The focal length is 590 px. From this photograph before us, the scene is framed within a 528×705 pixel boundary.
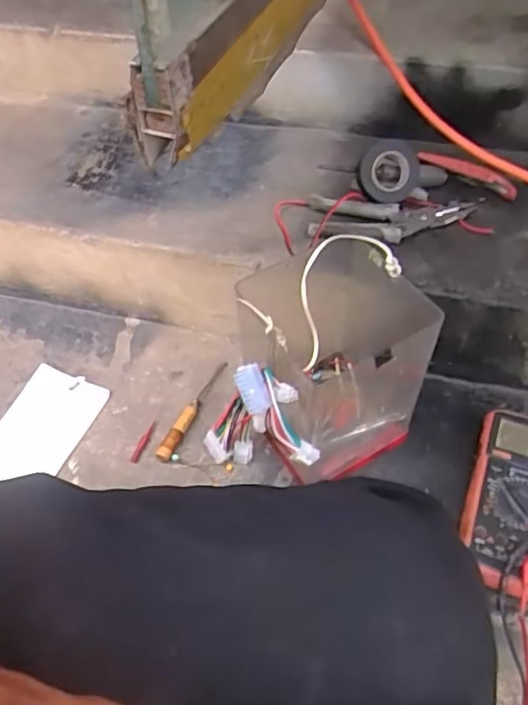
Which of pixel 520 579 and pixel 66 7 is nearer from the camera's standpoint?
pixel 520 579

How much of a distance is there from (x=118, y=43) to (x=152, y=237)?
0.28 meters

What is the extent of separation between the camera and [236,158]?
763mm

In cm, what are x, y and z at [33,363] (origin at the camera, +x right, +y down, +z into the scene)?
(-28.8, 1.4, 73.1)

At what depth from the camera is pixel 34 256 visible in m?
0.73

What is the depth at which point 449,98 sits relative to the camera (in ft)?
2.32

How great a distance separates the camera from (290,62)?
0.71m

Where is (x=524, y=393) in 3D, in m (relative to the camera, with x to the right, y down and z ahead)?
(0.294, 0.046, 0.677)

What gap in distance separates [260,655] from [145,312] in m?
0.56

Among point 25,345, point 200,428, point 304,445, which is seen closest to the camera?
point 304,445

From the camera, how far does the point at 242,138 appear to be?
78.8 centimetres

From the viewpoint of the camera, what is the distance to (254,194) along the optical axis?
70.8cm

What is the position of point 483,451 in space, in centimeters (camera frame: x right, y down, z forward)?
(22.3, 10.1, 61.0)

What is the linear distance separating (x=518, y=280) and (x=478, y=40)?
0.32 m

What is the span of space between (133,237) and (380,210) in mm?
279

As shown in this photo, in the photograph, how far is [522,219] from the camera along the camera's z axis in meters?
0.66

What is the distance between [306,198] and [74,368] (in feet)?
1.14

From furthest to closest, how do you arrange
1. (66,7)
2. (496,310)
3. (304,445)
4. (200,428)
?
1. (66,7)
2. (200,428)
3. (496,310)
4. (304,445)

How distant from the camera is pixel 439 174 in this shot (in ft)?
2.25

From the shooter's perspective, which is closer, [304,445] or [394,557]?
[394,557]

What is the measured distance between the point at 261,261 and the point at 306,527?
406 millimetres

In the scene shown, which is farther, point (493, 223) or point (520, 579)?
point (493, 223)

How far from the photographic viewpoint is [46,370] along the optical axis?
2.347 ft
